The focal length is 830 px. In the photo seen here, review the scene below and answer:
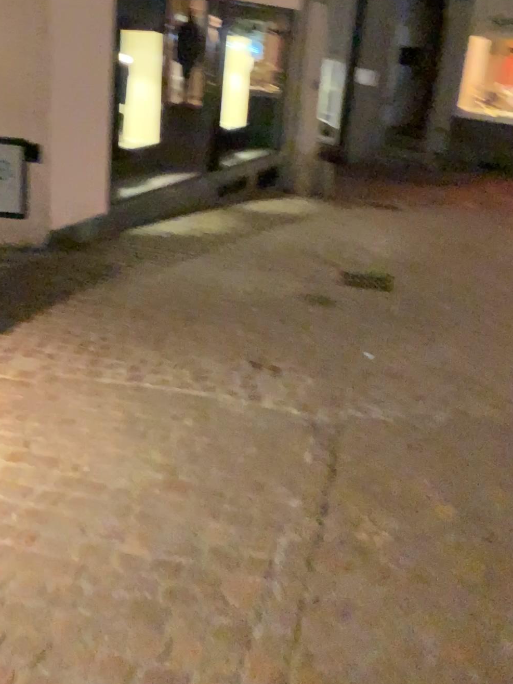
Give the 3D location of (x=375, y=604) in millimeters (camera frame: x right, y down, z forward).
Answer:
(312, 691, 2239)

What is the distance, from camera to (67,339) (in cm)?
407

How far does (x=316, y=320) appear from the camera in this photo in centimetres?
487

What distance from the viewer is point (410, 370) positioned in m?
4.15

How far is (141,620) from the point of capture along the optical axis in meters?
2.06

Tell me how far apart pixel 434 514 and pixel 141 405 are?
4.14 ft

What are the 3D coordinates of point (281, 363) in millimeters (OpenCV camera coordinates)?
(125, 103, 4092)

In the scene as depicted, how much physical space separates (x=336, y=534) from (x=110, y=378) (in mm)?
1448

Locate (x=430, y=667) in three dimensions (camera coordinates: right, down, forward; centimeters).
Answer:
(41, 76, 201)

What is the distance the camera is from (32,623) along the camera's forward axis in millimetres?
1991

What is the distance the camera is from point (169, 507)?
2605 mm

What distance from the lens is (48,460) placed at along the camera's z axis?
2.82 m

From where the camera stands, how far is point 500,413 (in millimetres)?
3659

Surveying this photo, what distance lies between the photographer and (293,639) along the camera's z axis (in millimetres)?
2073
